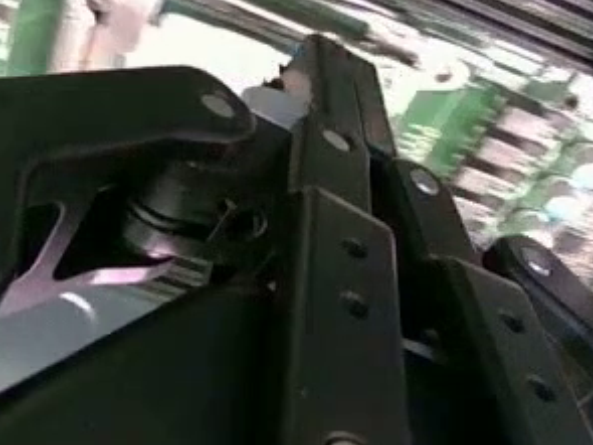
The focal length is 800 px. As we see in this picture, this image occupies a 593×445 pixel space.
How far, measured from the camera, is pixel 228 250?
0.356 feet

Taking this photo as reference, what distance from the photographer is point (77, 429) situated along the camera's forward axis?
65mm

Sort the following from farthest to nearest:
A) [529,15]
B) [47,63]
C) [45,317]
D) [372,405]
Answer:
[45,317]
[47,63]
[529,15]
[372,405]

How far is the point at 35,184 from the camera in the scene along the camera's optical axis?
0.085 metres

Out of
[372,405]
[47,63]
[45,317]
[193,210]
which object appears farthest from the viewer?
[45,317]

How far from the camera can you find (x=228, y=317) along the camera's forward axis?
8.4 cm

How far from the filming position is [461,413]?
8.7 cm

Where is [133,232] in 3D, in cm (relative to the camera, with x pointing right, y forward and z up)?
(-2.2, 10.7, -0.1)

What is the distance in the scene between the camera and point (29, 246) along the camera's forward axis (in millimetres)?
93

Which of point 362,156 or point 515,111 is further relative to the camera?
point 515,111

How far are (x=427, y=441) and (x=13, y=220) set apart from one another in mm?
46

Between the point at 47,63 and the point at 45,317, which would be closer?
the point at 47,63

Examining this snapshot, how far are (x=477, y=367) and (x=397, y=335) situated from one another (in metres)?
0.011

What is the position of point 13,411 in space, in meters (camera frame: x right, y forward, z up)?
(-0.022, 0.064, -0.015)

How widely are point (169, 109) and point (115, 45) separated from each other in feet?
0.290

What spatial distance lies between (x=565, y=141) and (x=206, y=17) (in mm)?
94

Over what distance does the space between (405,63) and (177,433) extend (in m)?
0.132

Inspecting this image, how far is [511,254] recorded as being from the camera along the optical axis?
118 millimetres

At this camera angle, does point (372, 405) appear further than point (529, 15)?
No

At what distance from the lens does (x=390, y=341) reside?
8.1 centimetres

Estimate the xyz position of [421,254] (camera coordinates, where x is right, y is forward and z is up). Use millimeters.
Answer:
(16, 106, -4)

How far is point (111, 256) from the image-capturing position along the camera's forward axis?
0.105 meters
